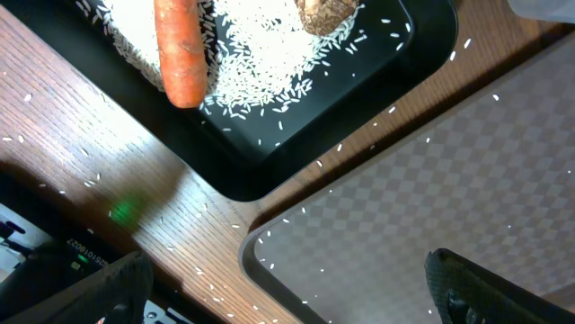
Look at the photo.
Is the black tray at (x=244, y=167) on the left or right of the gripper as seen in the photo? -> left
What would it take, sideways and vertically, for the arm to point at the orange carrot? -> left by 65 mm, up by 59 mm
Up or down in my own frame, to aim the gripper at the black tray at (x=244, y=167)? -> down
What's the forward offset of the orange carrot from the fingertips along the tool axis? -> 118 mm
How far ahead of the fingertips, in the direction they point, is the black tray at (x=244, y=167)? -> 145 mm
